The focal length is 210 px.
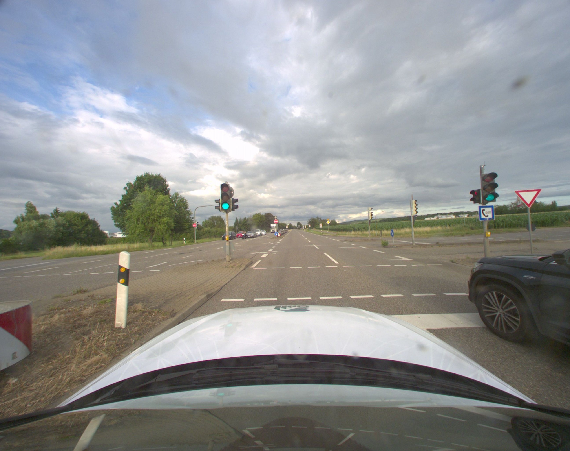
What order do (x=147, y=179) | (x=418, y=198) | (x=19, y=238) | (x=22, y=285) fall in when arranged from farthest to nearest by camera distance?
(x=19, y=238)
(x=147, y=179)
(x=418, y=198)
(x=22, y=285)

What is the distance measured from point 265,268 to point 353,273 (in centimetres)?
328

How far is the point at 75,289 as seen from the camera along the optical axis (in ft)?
20.8

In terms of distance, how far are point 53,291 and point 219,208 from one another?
561 cm

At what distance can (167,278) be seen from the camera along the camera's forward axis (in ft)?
22.8

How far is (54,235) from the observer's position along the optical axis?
67.1m

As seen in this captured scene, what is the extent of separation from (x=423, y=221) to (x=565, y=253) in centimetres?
5239

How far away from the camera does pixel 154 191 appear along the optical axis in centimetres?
3441

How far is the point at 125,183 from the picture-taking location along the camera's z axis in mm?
34625

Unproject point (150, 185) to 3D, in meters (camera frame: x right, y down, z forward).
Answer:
(-22.68, -6.19, 35.02)

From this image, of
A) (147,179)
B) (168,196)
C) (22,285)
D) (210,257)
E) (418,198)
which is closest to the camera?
(22,285)

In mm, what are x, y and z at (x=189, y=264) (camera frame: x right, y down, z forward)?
(-4657, 1836, 9981)

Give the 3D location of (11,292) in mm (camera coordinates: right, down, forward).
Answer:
(-8287, 2022, 6382)

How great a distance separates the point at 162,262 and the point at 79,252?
17.6 m

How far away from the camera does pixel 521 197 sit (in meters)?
8.84

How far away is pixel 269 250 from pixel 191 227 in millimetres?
29114

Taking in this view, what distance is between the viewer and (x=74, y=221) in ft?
250

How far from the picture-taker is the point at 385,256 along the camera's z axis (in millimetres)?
11089

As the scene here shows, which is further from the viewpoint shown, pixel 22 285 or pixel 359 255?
pixel 359 255

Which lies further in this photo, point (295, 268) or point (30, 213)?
point (30, 213)

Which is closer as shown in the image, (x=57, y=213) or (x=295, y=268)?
(x=295, y=268)

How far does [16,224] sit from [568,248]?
337 feet

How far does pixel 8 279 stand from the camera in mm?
9144
